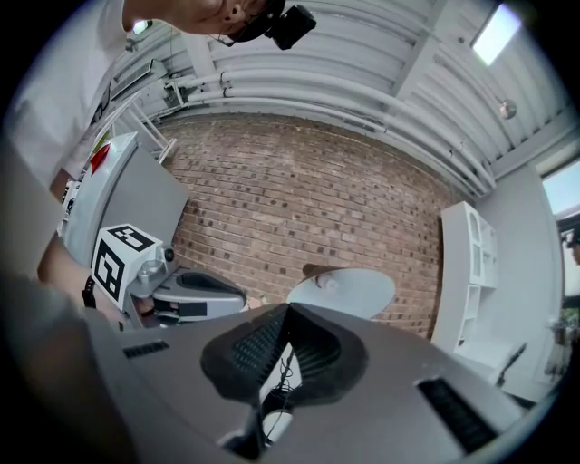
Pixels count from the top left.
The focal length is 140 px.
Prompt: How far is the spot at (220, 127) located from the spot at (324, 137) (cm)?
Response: 104.5 cm

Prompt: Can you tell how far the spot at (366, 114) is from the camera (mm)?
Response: 1001 mm

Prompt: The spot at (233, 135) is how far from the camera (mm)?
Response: 1071 mm

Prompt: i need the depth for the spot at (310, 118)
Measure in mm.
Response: 1161 mm

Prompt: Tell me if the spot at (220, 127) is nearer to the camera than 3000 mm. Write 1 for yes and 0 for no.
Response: 1

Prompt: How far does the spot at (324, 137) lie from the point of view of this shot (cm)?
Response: 108.6 cm

